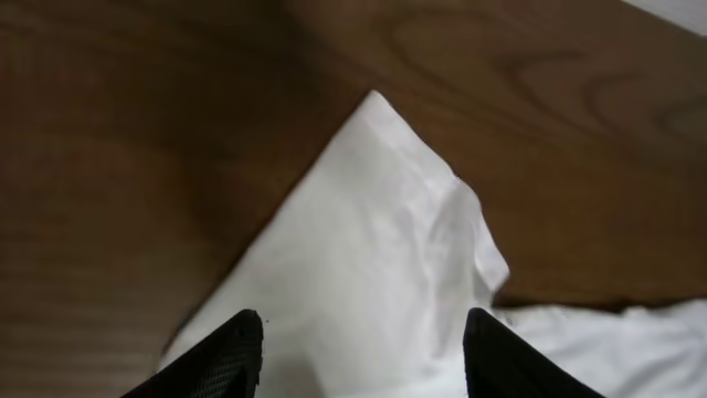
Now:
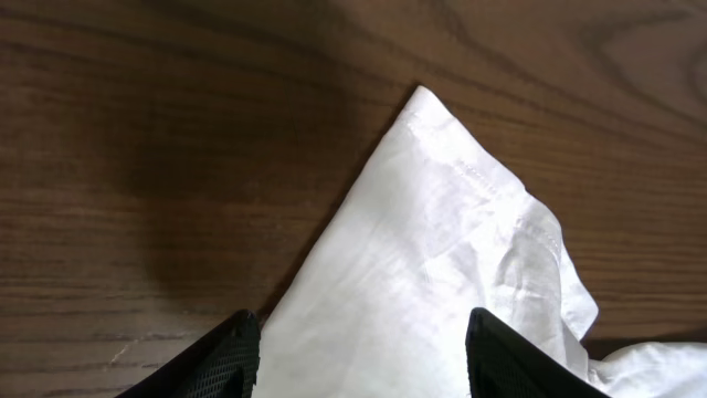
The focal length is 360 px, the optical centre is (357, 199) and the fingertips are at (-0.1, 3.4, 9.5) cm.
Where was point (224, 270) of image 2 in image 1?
[214, 212]
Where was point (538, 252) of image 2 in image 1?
[460, 219]
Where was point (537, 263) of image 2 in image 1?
[459, 227]
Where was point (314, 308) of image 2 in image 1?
[282, 245]
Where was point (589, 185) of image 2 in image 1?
[498, 169]
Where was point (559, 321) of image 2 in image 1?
[474, 273]
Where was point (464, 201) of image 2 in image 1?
[404, 177]
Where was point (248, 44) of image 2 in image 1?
[244, 53]
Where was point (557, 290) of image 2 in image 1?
[473, 248]
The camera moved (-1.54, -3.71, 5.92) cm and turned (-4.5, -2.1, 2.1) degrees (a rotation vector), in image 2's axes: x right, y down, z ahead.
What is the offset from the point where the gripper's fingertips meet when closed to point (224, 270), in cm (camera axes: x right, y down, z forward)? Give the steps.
Same point in image 1: (214, 212)
Lens distortion: small
Corrected for the turn = (214, 212) rotated by (4.5, 2.1, -2.1) degrees = (229, 189)
Disparity in y = 189 - 270 = -81 px
Pixels from centre = 189 - 199 = -10 px
Depth = (focal length * move down - pixels from centre * move ahead) / disparity = (360 * (-3.71) - (-10) * 5.92) / (-81) = (-1335.6 - (-59.2)) / (-81) = -1276.4 / (-81) = 15.8 cm
Right of the camera = (x - centre x) * depth / focal length = (224 - 357) * 15.8 / 360 = -5.8 cm
Down from the camera = (y - centre y) * depth / focal length = (270 - 199) * 15.8 / 360 = 3.1 cm
Offset = (right, down, depth) - fingertips = (-5.8, 3.1, 15.8) - (-0.1, 3.4, 9.5) = (-5.7, -0.3, 6.3) cm
Between the fingers? no
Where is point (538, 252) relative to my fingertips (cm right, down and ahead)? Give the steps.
Same point in image 1: (460, 219)
Lens distortion: small
Corrected for the turn = (460, 219) rotated by (4.5, 2.1, -2.1) degrees = (474, 187)
Disparity in y = 187 - 252 = -65 px
Pixels from centre = 187 - 199 = -12 px
Depth = (focal length * move down - pixels from centre * move ahead) / disparity = (360 * (-3.71) - (-12) * 5.92) / (-65) = (-1335.6 - (-71.04)) / (-65) = -1264.56 / (-65) = 19.5 cm
Right of the camera = (x - centre x) * depth / focal length = (538 - 357) * 19.5 / 360 = 9.8 cm
Down from the camera = (y - centre y) * depth / focal length = (252 - 199) * 19.5 / 360 = 2.9 cm
Offset = (right, down, depth) - fingertips = (9.8, 2.9, 19.5) - (-0.1, 3.4, 9.5) = (9.9, -0.5, 10.0) cm
Between the fingers? no
